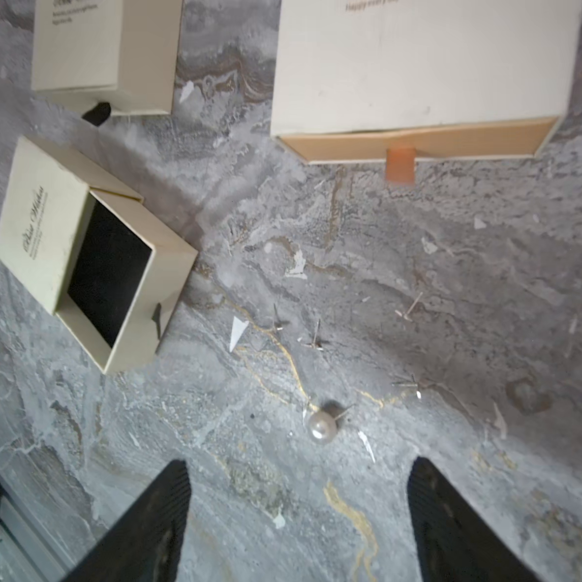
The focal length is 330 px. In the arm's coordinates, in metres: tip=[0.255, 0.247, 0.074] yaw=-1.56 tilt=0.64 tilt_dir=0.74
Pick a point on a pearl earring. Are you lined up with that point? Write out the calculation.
Pearl earring: pixel (322, 424)
Where the gripper would land, going straight down: (364, 409)
Gap right in the image ≈ -0.017 m
Gap up in the image ≈ -0.006 m
Image right, in the arm's axes = (cos(yaw), sin(yaw)) = (cos(-1.56), sin(-1.56)) = (0.011, -1.000)
Image up, in the arm's axes = (-sin(yaw), cos(yaw)) = (1.000, 0.011)
Move = gap right * image right + gap up * image up = -0.017 * (0.011, -1.000) + (-0.006) * (1.000, 0.011) = (-0.006, 0.017) m
New position = tip + move = (0.255, 0.247) + (-0.006, 0.017) = (0.249, 0.264) m
Length of the move = sqrt((-0.006)^2 + 0.017^2) = 0.018 m
Lined up (within 0.02 m)? 0.018 < 0.02, so yes
